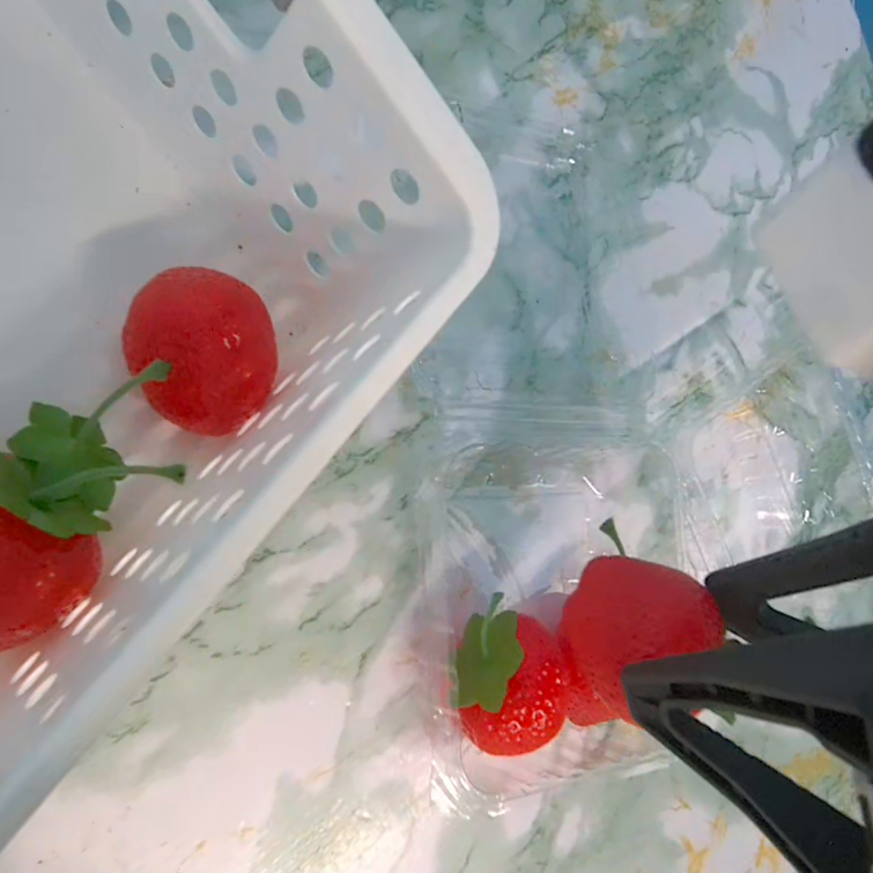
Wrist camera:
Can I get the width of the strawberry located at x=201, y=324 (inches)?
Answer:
1.5
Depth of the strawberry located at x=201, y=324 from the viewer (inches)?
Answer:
7.5
